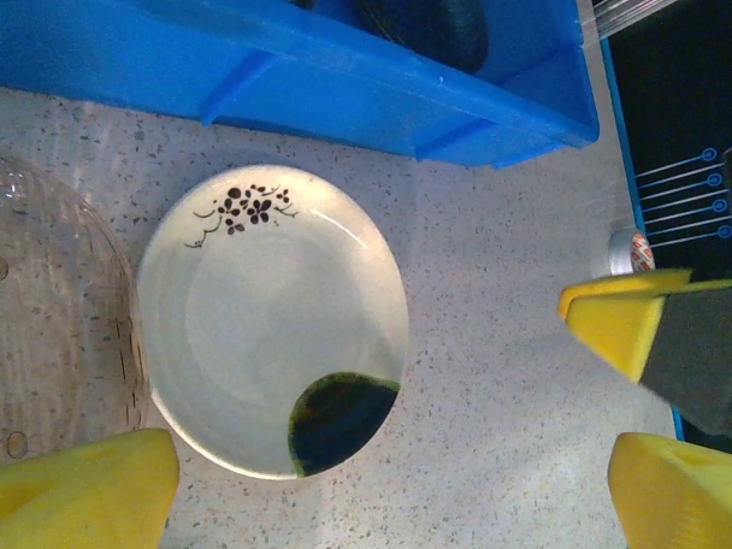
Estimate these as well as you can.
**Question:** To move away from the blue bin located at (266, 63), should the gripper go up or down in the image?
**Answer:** down

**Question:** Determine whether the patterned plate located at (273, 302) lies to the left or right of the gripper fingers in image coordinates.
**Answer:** left

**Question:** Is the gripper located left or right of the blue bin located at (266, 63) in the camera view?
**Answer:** right

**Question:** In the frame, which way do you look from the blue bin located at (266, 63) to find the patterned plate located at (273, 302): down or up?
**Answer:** down

